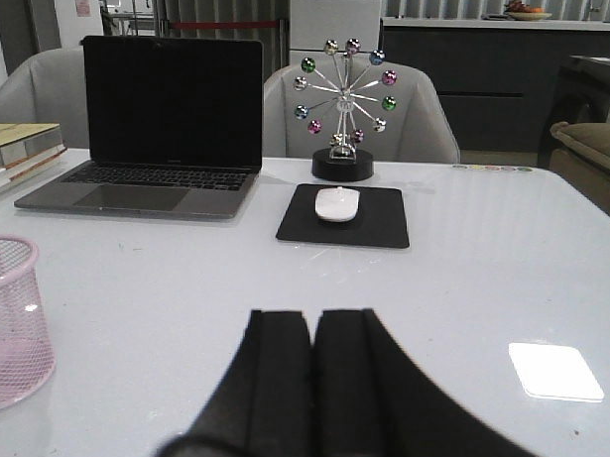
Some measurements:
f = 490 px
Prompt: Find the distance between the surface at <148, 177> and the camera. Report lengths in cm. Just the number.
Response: 76.2

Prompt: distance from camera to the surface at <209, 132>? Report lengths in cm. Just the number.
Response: 80.9

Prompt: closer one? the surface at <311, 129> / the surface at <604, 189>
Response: surface at <311, 129>

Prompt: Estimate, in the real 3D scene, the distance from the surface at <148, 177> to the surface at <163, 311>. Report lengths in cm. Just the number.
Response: 36.2

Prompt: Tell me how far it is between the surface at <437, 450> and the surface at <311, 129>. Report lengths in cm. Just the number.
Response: 76.5

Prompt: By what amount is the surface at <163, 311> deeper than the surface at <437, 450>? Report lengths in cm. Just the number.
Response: 38.5

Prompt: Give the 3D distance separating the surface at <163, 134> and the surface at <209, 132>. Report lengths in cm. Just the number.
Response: 8.0

